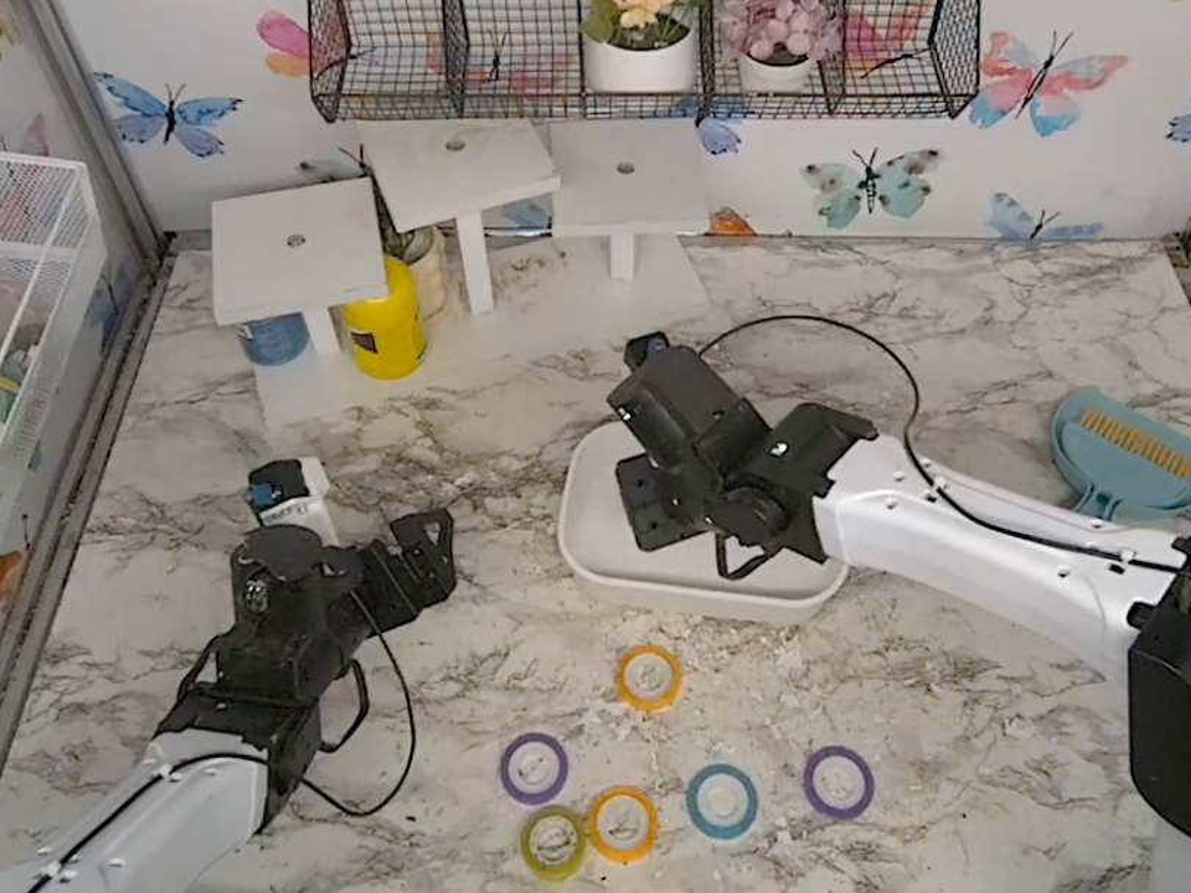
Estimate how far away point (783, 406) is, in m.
1.096
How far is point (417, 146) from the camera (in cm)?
98.7
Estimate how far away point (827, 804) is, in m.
0.851
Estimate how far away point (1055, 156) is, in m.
1.177
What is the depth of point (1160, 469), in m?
1.033
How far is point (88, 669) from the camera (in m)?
0.925
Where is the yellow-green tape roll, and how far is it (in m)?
(552, 873), 0.817 m
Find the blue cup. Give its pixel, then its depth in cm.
(282, 340), 107.8 cm
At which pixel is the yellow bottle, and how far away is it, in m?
(386, 340), 1.044 m
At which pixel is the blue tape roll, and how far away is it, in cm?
(721, 801), 85.7 cm
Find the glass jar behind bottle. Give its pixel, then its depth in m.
(435, 248), 1.111 m
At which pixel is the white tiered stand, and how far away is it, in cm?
(316, 251), 101.5 cm
